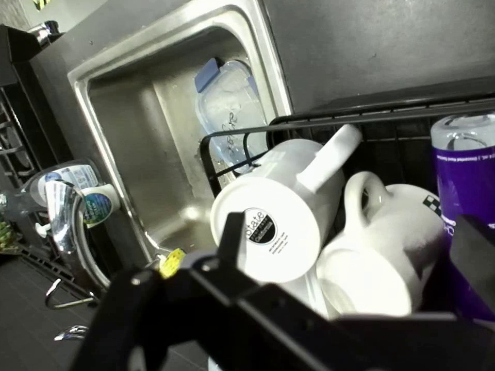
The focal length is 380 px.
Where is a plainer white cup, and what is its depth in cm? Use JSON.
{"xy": [389, 242], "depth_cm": 26.0}
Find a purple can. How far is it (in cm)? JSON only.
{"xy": [479, 174], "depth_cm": 22.5}
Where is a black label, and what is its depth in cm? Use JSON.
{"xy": [264, 230], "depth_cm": 29.1}
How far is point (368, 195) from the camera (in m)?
0.299
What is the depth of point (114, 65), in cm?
62.6
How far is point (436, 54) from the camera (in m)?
0.307
